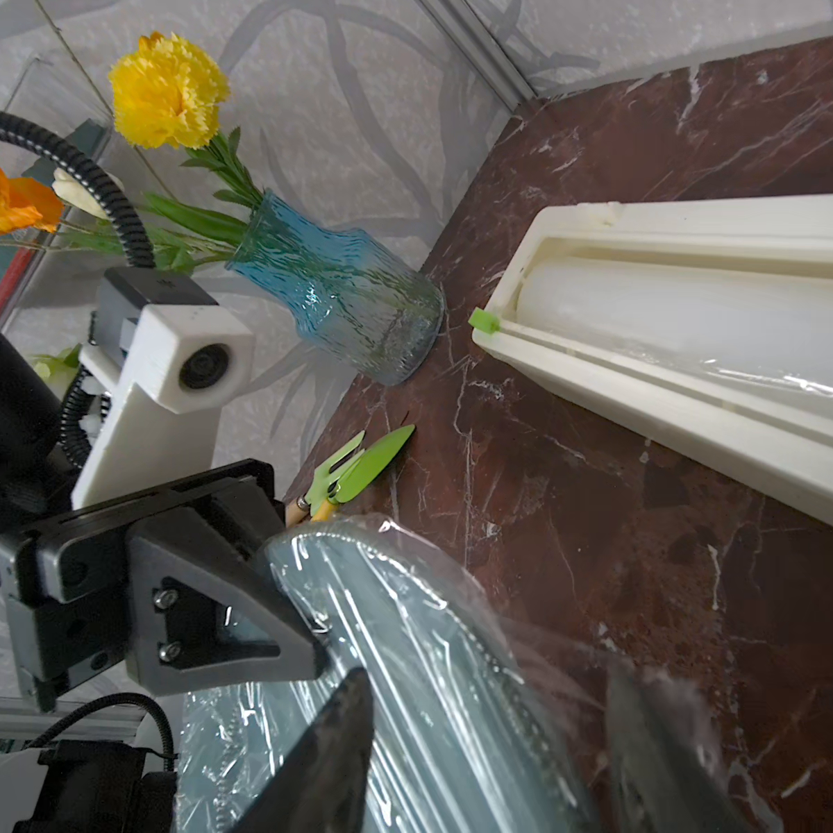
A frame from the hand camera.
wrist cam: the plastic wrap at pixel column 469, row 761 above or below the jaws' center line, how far 21 millimeters down relative to the gripper axis.
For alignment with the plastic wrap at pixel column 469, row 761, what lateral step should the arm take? Looks like 4 millimeters left.
